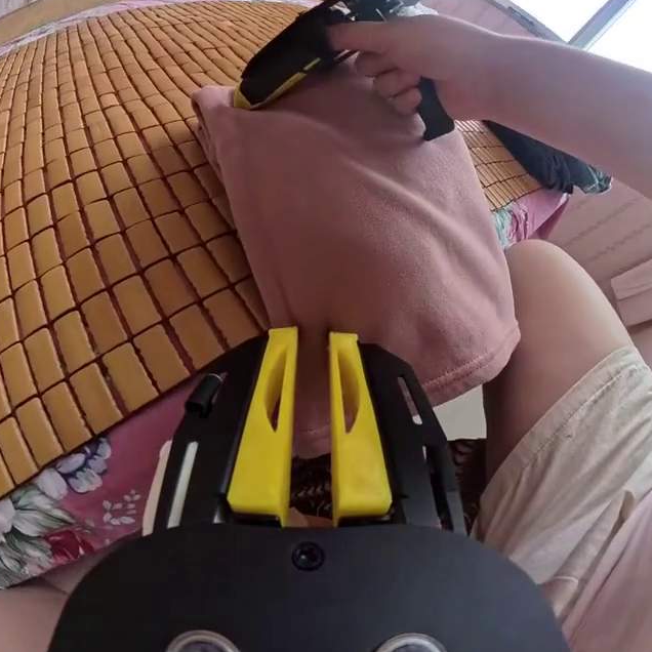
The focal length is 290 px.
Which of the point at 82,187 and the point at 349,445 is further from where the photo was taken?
the point at 82,187

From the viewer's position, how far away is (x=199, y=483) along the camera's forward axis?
0.061m

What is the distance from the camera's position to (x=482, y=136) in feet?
1.655

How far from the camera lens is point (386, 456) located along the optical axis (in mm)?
72

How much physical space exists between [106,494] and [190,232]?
0.644 ft

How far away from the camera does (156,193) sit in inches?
8.01

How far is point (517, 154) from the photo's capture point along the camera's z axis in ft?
1.742

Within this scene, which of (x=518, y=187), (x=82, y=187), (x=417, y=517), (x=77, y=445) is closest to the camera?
(x=417, y=517)

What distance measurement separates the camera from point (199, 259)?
0.197 meters

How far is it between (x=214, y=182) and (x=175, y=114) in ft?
0.413

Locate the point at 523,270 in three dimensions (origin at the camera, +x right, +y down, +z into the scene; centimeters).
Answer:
(26.0, -7.4, 32.7)

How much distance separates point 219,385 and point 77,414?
0.435 feet

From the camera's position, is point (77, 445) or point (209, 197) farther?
point (209, 197)

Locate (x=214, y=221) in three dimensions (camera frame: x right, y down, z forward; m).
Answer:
(-0.088, -0.083, 0.212)

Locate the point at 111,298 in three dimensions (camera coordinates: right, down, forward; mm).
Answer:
(-146, -19, 165)

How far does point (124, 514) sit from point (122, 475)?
30 millimetres

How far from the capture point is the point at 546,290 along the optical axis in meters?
0.284

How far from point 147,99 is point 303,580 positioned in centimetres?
42.0

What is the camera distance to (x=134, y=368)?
158 millimetres

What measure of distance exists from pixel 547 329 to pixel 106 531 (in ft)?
1.420

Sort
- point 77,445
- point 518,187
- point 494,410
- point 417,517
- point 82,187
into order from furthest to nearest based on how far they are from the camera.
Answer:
point 518,187 → point 494,410 → point 82,187 → point 77,445 → point 417,517

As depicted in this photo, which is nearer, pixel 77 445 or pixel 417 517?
pixel 417 517

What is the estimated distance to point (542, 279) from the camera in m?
0.297
